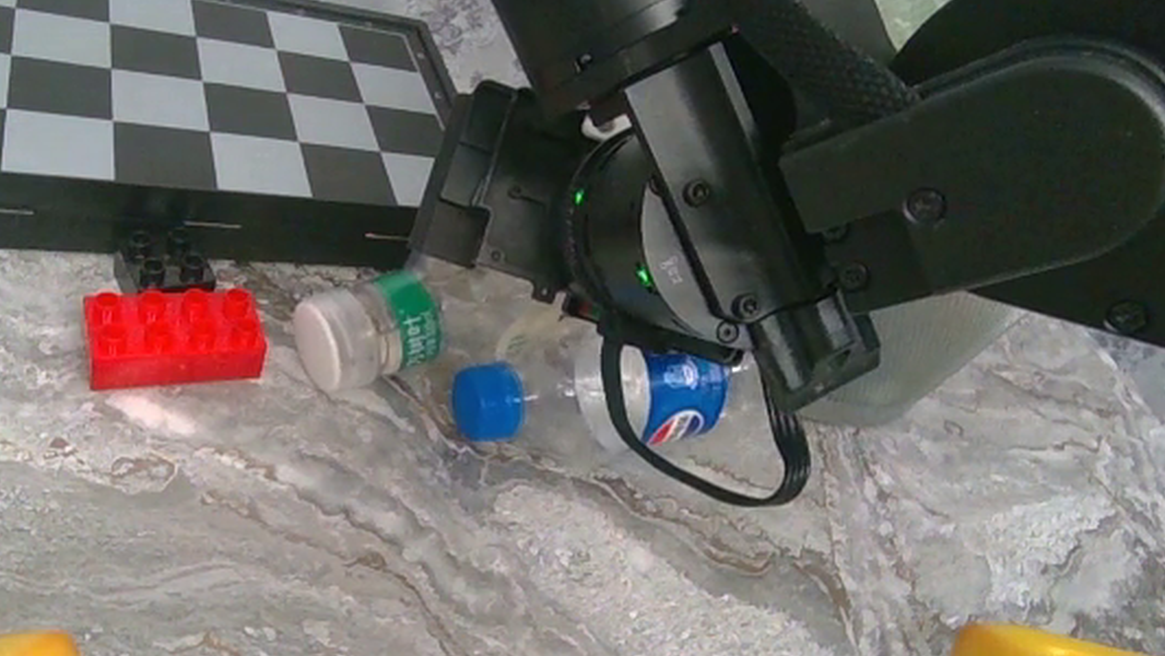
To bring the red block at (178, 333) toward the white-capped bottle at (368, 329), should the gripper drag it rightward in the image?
yes
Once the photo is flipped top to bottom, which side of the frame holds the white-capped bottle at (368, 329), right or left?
left
